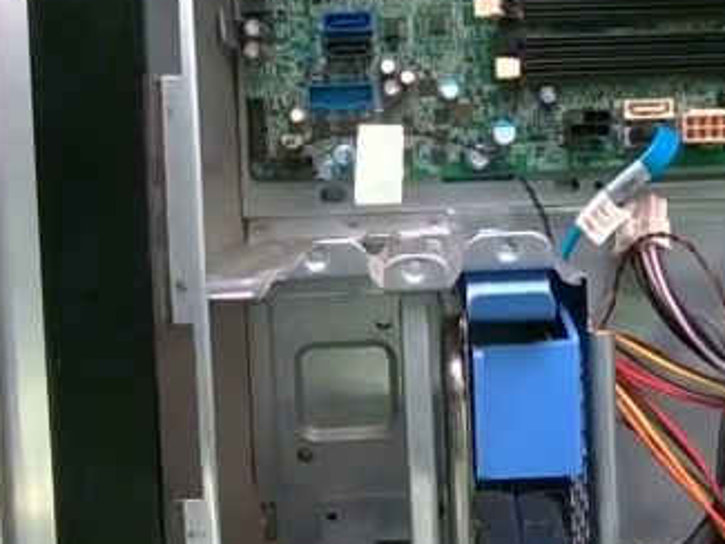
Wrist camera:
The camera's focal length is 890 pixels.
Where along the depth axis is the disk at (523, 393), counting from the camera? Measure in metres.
0.172 metres
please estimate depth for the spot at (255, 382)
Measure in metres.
0.334 metres
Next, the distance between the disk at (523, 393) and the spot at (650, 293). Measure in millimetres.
144 millimetres
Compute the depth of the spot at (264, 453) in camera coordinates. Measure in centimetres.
33.6 centimetres
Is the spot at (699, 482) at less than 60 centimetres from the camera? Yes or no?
Yes
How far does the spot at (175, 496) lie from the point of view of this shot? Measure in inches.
6.5 inches
